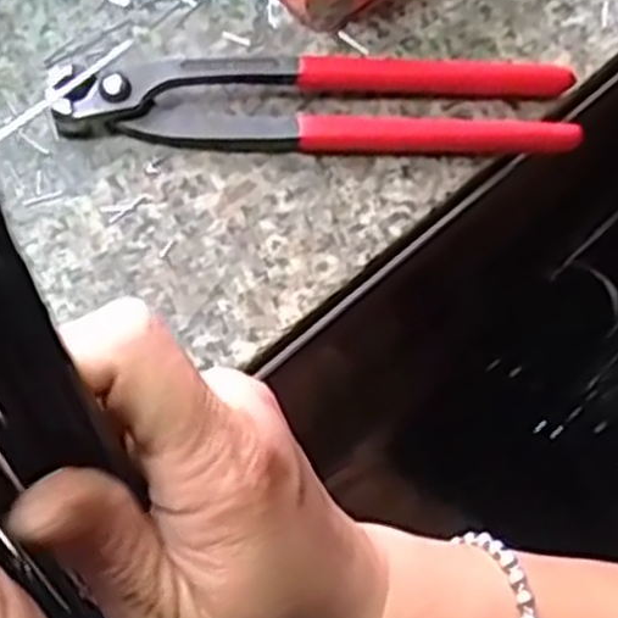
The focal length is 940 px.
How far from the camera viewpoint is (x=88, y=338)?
0.592ft

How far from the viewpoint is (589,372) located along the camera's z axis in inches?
39.68

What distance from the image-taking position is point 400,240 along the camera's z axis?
0.36 m

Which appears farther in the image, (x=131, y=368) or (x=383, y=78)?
(x=383, y=78)

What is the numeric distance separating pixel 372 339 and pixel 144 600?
2.997 ft

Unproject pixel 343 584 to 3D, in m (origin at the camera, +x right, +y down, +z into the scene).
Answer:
(0.008, 0.066, 0.222)

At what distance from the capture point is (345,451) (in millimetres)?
1127

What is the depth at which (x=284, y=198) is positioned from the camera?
36.2 cm

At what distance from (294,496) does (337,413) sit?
92.4 cm

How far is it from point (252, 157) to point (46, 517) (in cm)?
22.6

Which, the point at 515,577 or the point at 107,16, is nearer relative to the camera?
the point at 515,577

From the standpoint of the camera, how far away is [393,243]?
0.36 meters

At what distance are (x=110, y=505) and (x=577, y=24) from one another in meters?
0.31

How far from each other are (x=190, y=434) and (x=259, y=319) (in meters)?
0.16

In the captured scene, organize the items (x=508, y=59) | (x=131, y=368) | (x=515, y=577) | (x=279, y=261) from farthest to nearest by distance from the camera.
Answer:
(x=508, y=59) > (x=279, y=261) > (x=515, y=577) > (x=131, y=368)

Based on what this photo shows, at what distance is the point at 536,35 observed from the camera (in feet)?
1.33

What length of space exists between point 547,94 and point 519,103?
1.1cm

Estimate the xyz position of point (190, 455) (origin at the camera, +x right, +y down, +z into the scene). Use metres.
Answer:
(-0.024, 0.029, 0.186)

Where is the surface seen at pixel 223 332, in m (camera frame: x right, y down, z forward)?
(-0.031, 0.009, 0.338)

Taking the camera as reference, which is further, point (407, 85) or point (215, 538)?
point (407, 85)

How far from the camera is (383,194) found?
1.208 feet

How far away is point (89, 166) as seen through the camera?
357 millimetres

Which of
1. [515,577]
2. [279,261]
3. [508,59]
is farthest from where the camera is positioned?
[508,59]
